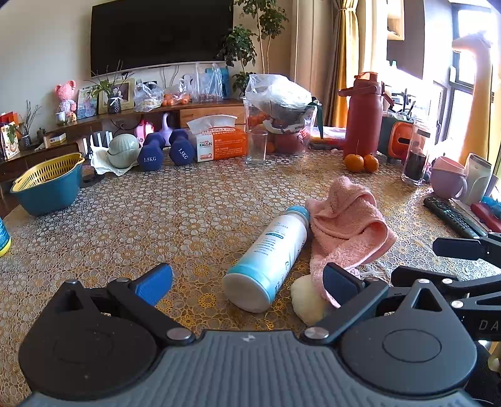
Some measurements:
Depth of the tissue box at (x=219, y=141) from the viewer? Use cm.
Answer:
55.3cm
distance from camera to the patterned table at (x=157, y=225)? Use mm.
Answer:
342mm
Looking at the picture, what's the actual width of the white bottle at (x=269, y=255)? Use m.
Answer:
0.047m
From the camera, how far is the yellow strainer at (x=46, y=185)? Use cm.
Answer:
30.7cm
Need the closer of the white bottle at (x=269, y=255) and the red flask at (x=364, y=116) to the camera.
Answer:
The white bottle
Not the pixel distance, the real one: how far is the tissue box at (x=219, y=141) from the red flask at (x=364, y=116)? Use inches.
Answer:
15.2in
